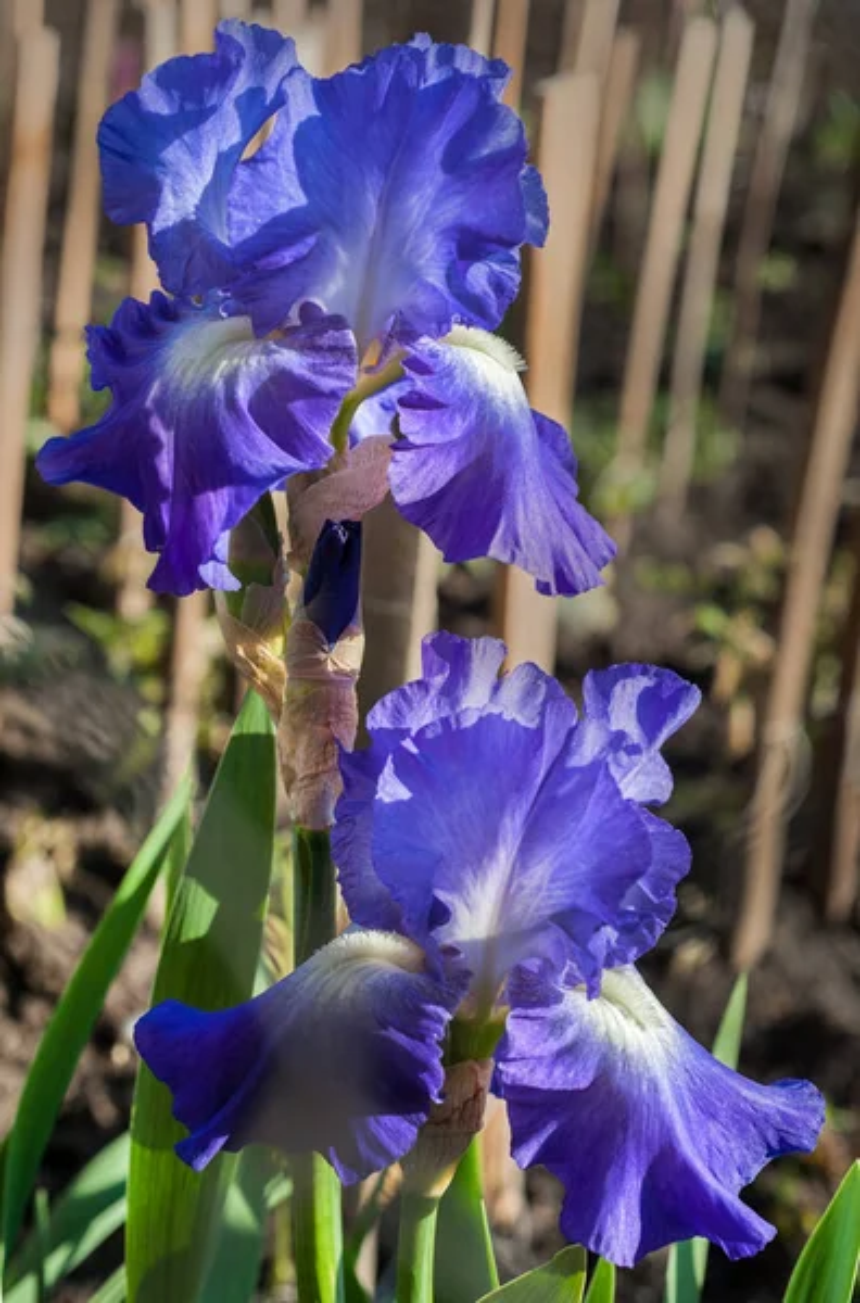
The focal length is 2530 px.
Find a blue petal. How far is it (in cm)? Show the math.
Position in the image: (639, 1121)
Edge pixels: (509, 1021), (769, 1225)
Size in the image = sqrt((769 - 509)^2 + (1225 - 1021)^2) = 330 px
Actual size: about 6.3 cm
Depth = focal length * actual size / size in the image = 2530 * 6.3 / 330 = 48.3 cm
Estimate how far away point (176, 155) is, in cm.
50.4
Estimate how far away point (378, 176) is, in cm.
49.6
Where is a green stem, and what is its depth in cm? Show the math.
Position in the image: (313, 1167)
Edge pixels: (309, 828), (318, 1301)
Size in the image = sqrt((318 - 309)^2 + (1301 - 828)^2) = 473 px
Actual size: about 9.9 cm
Depth = focal length * actual size / size in the image = 2530 * 9.9 / 473 = 53.0 cm
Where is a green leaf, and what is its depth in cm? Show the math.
Position in the image: (465, 1236)
Edge pixels: (461, 1301), (476, 1139)
Size in the image = sqrt((476 - 461)^2 + (1301 - 1139)^2) = 163 px
Actual size: about 3.7 cm
Depth = focal length * actual size / size in the image = 2530 * 3.7 / 163 = 57.4 cm
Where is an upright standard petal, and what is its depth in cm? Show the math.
Position in the image: (498, 821)
Edge pixels: (372, 717), (650, 943)
Size in the image = sqrt((650 - 372)^2 + (943 - 717)^2) = 358 px
Actual size: about 6.9 cm
Depth = focal length * actual size / size in the image = 2530 * 6.9 / 358 = 48.8 cm
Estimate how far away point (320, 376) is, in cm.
49.2
